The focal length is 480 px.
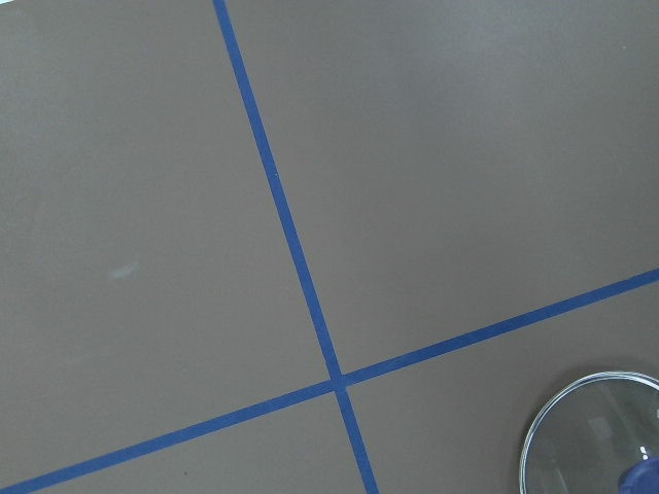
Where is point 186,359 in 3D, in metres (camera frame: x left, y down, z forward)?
(0.118, 0.091, 0.395)

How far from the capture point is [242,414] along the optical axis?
39.3cm

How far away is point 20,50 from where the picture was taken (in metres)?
0.411

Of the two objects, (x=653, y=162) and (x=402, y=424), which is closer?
(x=402, y=424)

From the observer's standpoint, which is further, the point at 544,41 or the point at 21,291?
the point at 544,41

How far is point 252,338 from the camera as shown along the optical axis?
0.398 m

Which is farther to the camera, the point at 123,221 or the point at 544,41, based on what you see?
the point at 544,41

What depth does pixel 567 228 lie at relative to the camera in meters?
0.419

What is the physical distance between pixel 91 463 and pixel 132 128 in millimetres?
279

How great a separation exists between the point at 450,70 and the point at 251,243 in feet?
0.766

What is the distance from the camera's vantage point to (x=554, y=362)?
40.8cm

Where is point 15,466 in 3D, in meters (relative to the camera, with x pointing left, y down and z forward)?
(0.252, 0.175, 0.382)

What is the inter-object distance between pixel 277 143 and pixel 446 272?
0.183 metres

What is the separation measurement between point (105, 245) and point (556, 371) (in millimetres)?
396

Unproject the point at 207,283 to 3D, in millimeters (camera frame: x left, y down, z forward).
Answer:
(102, 29, 401)

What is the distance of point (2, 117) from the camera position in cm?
40.5

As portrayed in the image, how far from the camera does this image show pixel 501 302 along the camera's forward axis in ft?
1.347

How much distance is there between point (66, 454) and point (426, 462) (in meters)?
0.293

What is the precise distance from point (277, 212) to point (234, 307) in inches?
3.46

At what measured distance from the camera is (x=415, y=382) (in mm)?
402

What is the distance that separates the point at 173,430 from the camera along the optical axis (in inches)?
15.33
